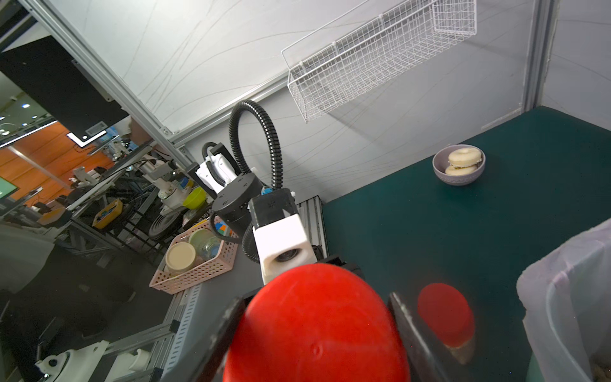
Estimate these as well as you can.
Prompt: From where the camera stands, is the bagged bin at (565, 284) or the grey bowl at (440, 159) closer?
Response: The bagged bin is the nearer one.

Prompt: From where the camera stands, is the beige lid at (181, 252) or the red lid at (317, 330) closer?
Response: The red lid is the nearer one.

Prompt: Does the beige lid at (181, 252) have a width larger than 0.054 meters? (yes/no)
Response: yes

